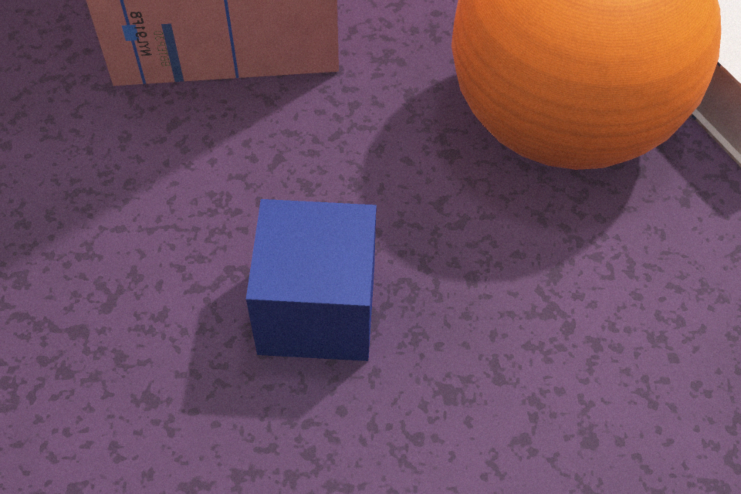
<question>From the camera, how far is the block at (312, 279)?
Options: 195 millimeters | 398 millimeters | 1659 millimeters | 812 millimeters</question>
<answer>195 millimeters</answer>
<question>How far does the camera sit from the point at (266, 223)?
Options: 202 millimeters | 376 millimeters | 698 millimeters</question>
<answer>202 millimeters</answer>
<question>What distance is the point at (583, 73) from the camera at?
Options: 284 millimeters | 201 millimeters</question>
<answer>201 millimeters</answer>
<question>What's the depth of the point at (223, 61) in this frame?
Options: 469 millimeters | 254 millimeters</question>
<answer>254 millimeters</answer>
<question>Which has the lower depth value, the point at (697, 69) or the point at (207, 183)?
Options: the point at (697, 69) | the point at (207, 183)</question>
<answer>the point at (697, 69)</answer>
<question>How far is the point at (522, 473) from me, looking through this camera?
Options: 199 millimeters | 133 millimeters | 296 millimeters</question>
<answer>199 millimeters</answer>
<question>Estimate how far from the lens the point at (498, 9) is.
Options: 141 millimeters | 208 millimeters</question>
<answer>208 millimeters</answer>
